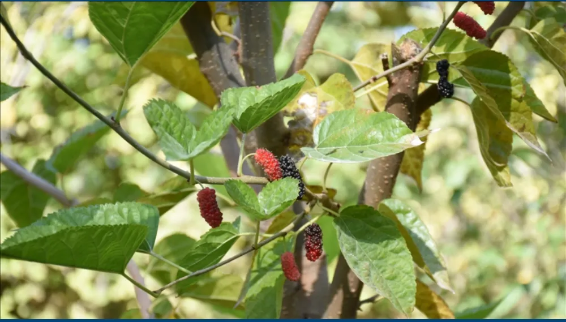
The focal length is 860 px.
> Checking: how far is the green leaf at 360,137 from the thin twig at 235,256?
9.1 cm
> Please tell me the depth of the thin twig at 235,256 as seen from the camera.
45.0 cm
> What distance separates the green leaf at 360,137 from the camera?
45.6 cm
